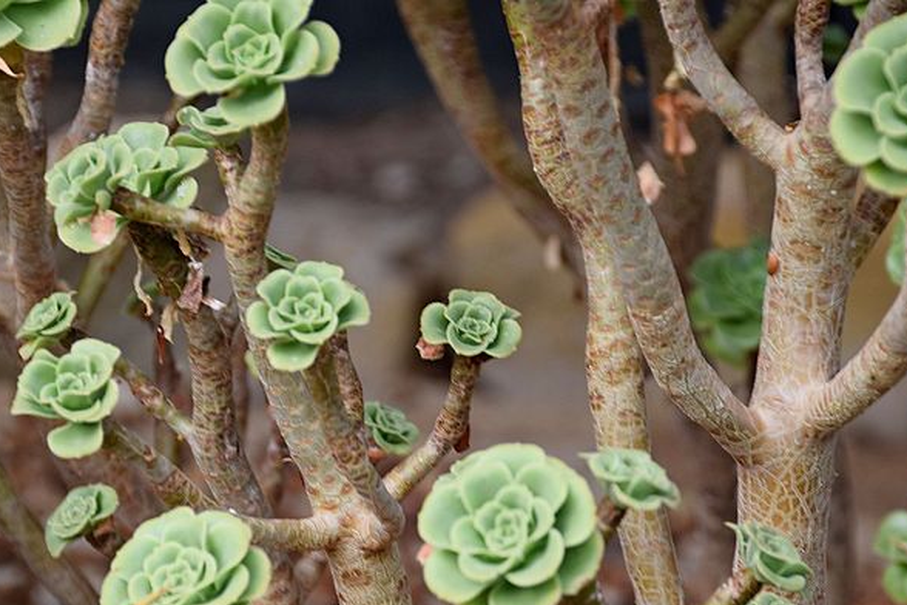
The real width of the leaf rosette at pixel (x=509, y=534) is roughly 3.5 in.
